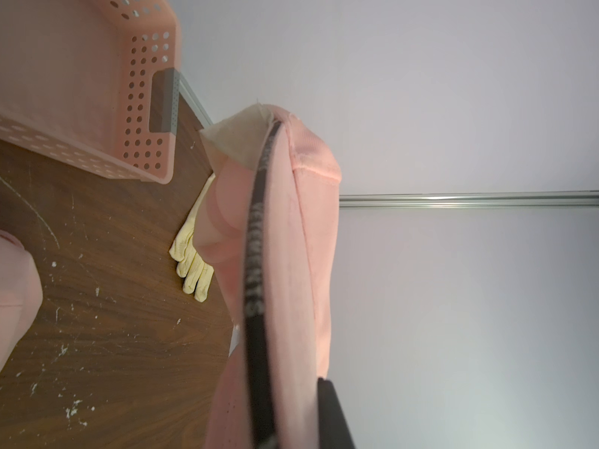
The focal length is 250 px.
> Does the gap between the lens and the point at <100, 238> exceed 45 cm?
no
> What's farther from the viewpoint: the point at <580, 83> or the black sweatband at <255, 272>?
point at <580, 83>
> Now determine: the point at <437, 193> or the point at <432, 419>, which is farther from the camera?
point at <437, 193>
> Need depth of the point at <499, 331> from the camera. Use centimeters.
55.4
